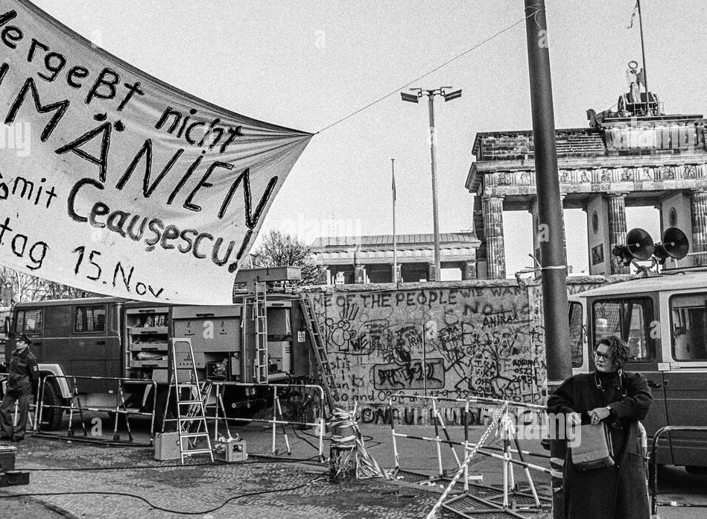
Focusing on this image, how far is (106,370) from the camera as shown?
47.0ft

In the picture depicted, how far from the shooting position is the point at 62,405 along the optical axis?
1467 cm

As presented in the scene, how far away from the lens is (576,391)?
201 inches

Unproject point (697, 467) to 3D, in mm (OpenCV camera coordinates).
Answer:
(4073, 2462, 8488)

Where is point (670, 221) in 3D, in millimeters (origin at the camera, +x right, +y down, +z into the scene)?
(19740, -2387, 44846)

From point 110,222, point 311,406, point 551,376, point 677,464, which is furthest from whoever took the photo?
point 311,406

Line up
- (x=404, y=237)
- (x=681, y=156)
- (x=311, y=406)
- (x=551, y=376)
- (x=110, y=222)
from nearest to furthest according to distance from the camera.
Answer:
(x=110, y=222) → (x=551, y=376) → (x=311, y=406) → (x=681, y=156) → (x=404, y=237)

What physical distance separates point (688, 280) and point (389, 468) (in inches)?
184

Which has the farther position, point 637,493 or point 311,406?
point 311,406

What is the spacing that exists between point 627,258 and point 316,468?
5238mm

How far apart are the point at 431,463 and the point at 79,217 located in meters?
7.60

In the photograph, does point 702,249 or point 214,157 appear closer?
point 214,157

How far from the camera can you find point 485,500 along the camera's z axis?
7533 mm

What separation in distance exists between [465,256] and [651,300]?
39.0 meters

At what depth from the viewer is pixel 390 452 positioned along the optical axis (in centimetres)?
1171

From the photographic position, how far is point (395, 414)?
16.5 m

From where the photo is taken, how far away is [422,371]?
16.5 metres

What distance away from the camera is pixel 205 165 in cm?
489

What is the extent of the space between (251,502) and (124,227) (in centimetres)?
432

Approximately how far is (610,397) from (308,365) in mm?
9750

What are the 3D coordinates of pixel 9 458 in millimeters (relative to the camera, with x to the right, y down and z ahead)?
(-4237, 2444, 8422)

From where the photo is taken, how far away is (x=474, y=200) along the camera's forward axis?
162 ft

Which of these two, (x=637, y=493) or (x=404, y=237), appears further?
(x=404, y=237)
